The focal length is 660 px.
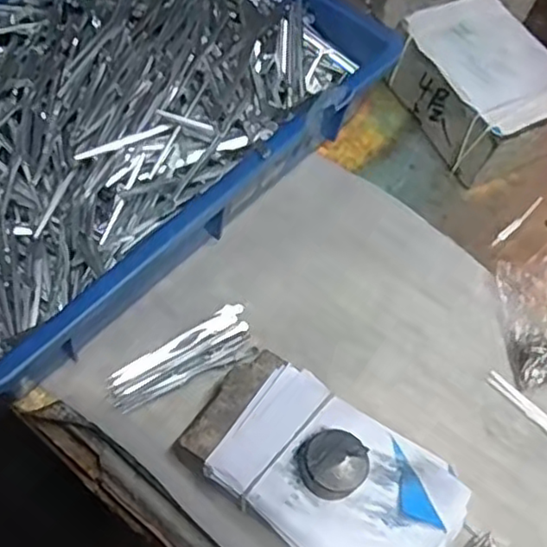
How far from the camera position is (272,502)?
1.264 ft

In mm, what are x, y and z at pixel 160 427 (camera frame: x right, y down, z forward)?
(-78, 106, 439)

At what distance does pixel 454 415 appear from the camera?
1.556 ft

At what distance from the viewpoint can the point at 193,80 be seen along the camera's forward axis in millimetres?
500

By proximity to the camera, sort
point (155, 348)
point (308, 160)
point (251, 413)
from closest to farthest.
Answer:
1. point (251, 413)
2. point (155, 348)
3. point (308, 160)

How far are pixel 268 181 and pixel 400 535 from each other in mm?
284

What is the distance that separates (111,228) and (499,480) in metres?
0.32

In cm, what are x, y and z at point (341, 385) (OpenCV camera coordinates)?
(4.9, 8.1, 47.3)

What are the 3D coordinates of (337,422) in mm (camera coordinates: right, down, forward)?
(41, 95, 418)

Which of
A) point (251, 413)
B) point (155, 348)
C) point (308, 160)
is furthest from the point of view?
point (308, 160)

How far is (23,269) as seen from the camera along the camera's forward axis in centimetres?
45.6

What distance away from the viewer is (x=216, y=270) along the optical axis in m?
0.50

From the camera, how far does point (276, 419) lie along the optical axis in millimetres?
412

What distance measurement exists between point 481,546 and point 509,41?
40.0cm

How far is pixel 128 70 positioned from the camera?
0.50m

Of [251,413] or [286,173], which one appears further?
[286,173]

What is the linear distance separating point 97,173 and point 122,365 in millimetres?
136

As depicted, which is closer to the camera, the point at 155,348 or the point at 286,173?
the point at 155,348

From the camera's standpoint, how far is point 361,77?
1.727ft

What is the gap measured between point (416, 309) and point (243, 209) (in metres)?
0.15

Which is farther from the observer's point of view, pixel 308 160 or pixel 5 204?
pixel 308 160

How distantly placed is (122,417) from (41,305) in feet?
0.32

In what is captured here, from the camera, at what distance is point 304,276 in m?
0.51
